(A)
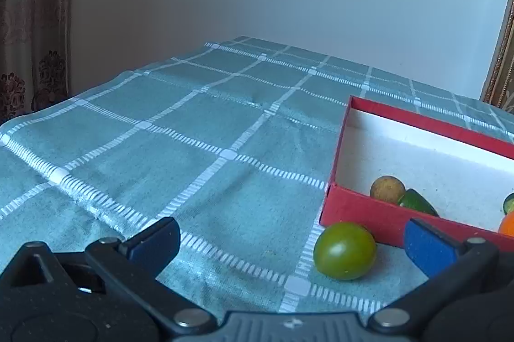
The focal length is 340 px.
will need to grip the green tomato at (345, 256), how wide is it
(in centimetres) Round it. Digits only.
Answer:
3
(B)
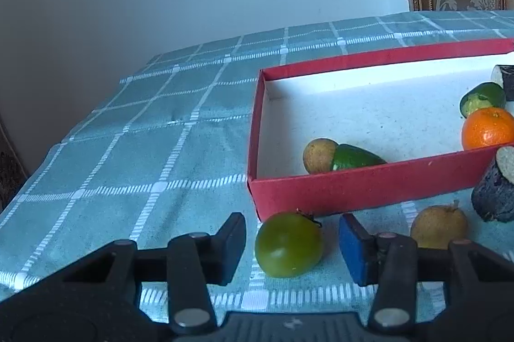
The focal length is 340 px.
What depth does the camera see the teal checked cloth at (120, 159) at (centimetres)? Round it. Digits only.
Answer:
30
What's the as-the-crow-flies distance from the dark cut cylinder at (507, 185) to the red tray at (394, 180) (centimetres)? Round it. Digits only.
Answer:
6
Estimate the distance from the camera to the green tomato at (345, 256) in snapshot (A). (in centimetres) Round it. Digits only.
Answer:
17
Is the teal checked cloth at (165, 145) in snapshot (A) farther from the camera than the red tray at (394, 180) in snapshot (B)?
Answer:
Yes
